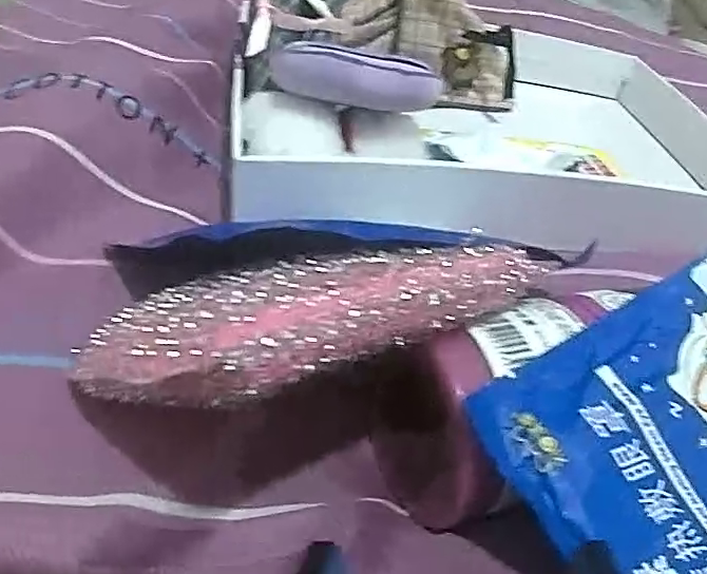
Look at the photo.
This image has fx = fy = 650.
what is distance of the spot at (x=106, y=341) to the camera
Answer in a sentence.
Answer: From where the picture was taken, the spot at (x=106, y=341) is about 0.131 metres away.
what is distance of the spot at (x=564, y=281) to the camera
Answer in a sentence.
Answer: From where the picture was taken, the spot at (x=564, y=281) is about 0.238 metres away.
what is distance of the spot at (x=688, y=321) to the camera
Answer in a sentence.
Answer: From where the picture was taken, the spot at (x=688, y=321) is about 0.167 metres away.
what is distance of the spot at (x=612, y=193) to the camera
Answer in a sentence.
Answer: From where the picture was taken, the spot at (x=612, y=193) is about 0.246 metres away.
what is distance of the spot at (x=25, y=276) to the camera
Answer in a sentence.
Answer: From where the picture was taken, the spot at (x=25, y=276) is about 0.177 metres away.
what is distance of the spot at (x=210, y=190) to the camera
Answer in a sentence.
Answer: From where the picture was taken, the spot at (x=210, y=190) is about 0.251 metres away.
